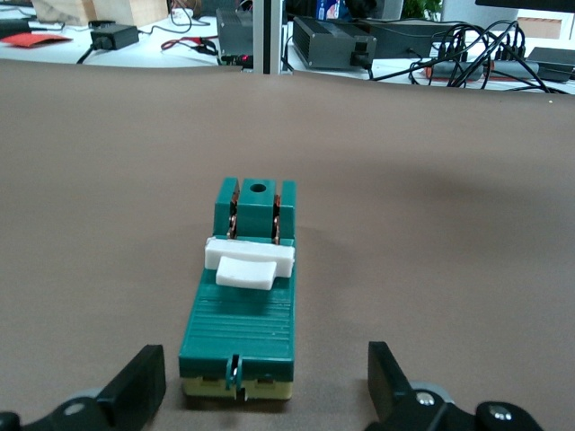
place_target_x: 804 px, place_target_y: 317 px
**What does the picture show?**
A green device with a white crosspiece sits on a brown surface between two black gripper fingers, with cables and electronics in the background.

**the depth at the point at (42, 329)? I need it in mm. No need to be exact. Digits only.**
160

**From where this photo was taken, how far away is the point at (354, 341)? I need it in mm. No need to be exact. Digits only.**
164

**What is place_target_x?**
The place_target_x value is 804 px.

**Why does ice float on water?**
Ice floats because it is less dense than liquid water.

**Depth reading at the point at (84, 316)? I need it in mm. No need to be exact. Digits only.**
167

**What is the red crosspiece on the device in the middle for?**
The crosspiece is white, not red.

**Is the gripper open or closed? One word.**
Open

